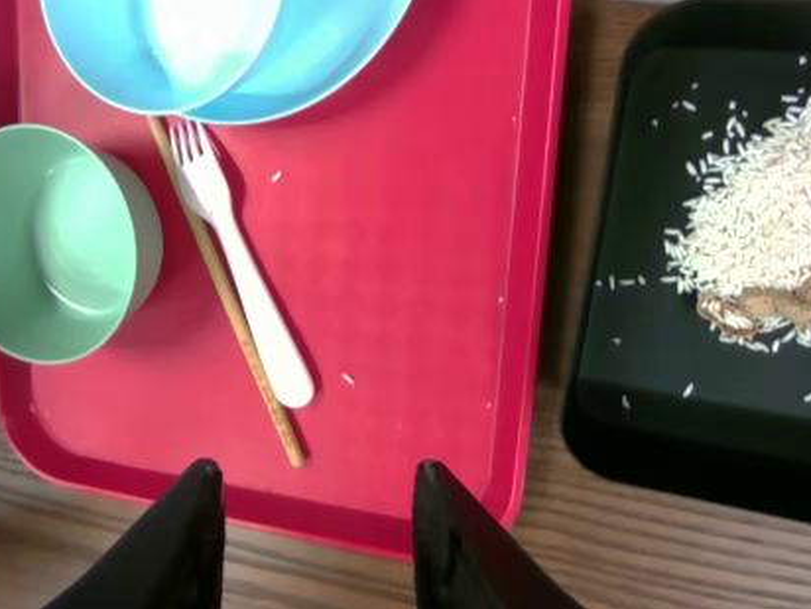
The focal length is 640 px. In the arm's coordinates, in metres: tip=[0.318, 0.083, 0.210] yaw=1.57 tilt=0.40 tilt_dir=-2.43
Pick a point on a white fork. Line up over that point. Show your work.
White fork: pixel (201, 180)
Spot straight below the gripper: (439, 271)
Offset right in the picture ≈ -0.118 m
Offset up in the picture ≈ 0.041 m
Picture right, in the arm's axes = (cos(yaw), sin(yaw)) = (cos(1.57), sin(1.57)) = (0.001, 1.000)
Picture up, in the arm's axes = (-sin(yaw), cos(yaw)) = (-1.000, 0.001)
Move = offset right * picture right + offset up * picture up = -0.118 * (0.001, 1.000) + 0.041 * (-1.000, 0.001) = (-0.041, -0.118) m
Target = tip + move = (0.318, 0.083) + (-0.041, -0.118) = (0.277, -0.035) m
Length of the move = sqrt((-0.041)^2 + (-0.118)^2) = 0.125 m
Lined up already (within 0.02 m)? 0.125 >= 0.02, so no
